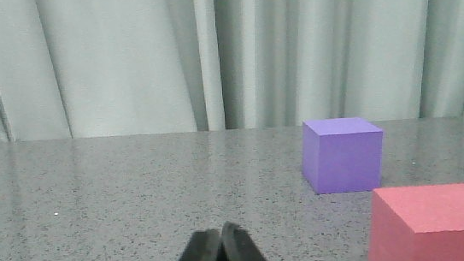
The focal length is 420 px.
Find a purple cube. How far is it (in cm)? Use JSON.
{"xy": [342, 154], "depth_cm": 39.5}
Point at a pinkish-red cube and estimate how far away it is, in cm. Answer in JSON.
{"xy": [436, 252], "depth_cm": 21.7}
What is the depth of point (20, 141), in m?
0.66
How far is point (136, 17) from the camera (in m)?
0.60
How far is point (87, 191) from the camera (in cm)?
45.0
